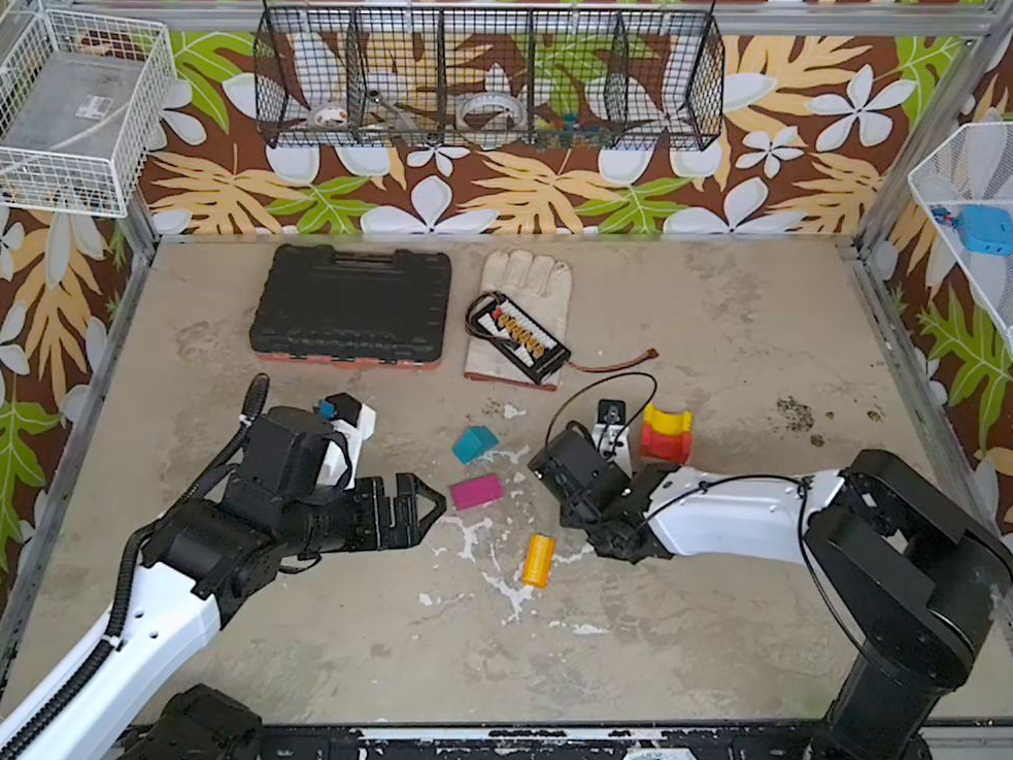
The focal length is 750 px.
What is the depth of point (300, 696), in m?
0.807
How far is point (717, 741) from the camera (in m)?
0.781
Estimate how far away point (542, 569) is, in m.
0.881
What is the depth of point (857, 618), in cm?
50.0
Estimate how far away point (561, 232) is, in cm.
126.5
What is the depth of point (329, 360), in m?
1.042
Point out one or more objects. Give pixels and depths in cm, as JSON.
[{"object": "orange cylinder wood block", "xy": [536, 565], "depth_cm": 88.2}, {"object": "white work glove", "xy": [539, 284], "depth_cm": 115.3}, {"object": "magenta wood block", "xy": [484, 490], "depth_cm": 96.2}, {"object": "black plastic tool case", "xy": [316, 303], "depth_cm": 109.4}, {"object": "red black cable with plug", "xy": [652, 353], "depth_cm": 108.4}, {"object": "teal wood block", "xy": [469, 447], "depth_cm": 97.7}]
